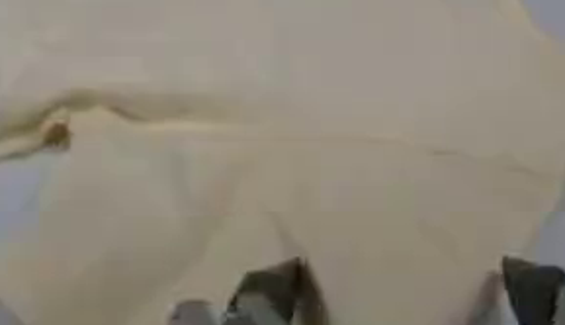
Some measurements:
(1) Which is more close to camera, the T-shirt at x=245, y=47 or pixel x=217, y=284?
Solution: pixel x=217, y=284
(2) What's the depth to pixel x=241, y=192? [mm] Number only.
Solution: 265
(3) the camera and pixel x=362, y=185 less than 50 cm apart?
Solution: yes
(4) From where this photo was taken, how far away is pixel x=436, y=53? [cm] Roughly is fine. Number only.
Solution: 35
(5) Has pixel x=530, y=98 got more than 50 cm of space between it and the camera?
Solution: no
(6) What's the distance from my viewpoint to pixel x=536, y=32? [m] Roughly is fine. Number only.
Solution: 0.37
